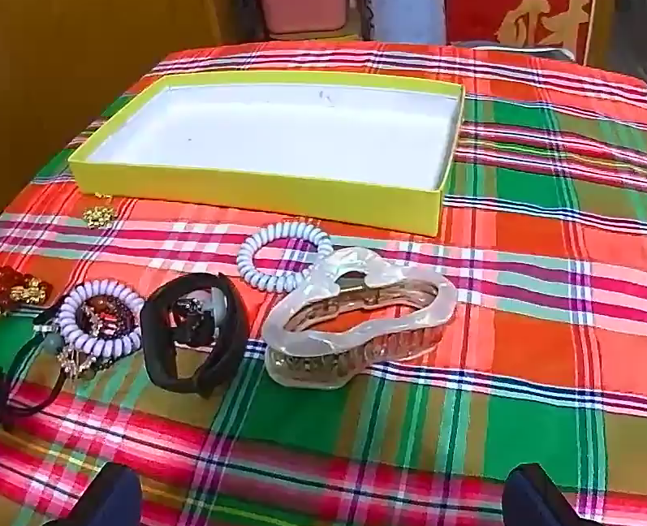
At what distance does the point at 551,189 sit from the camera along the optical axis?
0.32 meters

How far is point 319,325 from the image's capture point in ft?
0.79

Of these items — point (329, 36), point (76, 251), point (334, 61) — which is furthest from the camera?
point (329, 36)

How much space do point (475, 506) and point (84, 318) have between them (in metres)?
0.22

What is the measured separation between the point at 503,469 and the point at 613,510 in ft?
0.18

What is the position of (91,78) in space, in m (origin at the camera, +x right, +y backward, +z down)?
(-0.453, -0.873, -0.382)

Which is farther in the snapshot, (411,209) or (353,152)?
(353,152)

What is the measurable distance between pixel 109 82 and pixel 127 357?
32.34 inches

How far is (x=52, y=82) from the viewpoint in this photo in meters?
0.87

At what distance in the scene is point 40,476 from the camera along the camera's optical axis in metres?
0.20

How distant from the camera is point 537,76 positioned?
1.487 ft

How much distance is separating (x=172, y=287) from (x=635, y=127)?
0.41 meters

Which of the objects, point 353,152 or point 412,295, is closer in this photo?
point 412,295

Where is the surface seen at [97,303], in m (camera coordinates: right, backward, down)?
(-0.130, -0.268, 0.021)

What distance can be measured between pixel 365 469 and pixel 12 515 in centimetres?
17.4

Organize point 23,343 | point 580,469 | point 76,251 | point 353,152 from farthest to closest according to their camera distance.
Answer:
1. point 353,152
2. point 76,251
3. point 23,343
4. point 580,469

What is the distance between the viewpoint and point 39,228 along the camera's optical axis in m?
0.35

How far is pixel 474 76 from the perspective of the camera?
45.4cm

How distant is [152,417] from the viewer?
22.2 centimetres

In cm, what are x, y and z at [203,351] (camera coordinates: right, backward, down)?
(-6.2, -24.9, 4.5)

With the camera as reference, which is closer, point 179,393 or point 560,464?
point 560,464

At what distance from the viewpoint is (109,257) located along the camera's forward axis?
0.31 m

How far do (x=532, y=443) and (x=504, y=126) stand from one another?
10.75 inches
